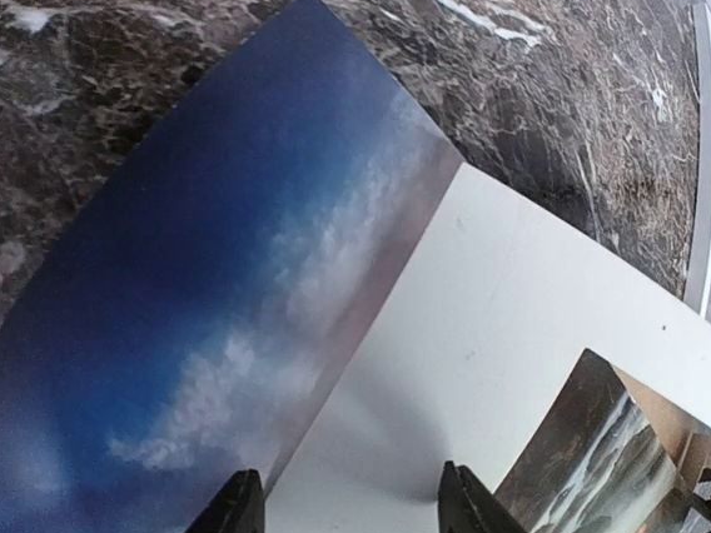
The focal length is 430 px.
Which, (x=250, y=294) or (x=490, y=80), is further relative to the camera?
(x=490, y=80)

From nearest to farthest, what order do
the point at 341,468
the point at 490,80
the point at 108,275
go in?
the point at 108,275
the point at 341,468
the point at 490,80

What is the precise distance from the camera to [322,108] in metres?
0.099

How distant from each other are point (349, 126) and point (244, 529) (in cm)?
9.6

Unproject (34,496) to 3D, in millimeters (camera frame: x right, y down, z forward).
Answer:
(-74, 54, 70)

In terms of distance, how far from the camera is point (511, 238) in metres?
0.109

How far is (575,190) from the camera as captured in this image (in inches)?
6.01

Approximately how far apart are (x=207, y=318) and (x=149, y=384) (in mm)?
20

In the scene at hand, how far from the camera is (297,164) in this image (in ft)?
0.318

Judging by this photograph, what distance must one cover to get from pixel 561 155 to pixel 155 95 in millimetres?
139

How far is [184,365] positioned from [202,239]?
1.10 inches

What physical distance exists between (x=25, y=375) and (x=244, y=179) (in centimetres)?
6.6

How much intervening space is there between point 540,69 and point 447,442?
133 mm

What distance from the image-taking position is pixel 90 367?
0.254 ft

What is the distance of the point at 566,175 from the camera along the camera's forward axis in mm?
150

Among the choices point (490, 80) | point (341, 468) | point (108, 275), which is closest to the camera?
point (108, 275)

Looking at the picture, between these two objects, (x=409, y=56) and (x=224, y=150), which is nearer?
(x=224, y=150)

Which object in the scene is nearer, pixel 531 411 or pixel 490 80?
pixel 531 411

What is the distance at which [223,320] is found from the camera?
0.091 metres

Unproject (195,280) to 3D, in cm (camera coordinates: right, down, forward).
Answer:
(-3.4, 0.3, 8.8)

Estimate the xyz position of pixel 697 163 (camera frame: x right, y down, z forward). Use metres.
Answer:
(0.250, -0.074, 0.238)

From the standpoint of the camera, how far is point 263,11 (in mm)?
91

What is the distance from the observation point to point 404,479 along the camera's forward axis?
10.2 centimetres
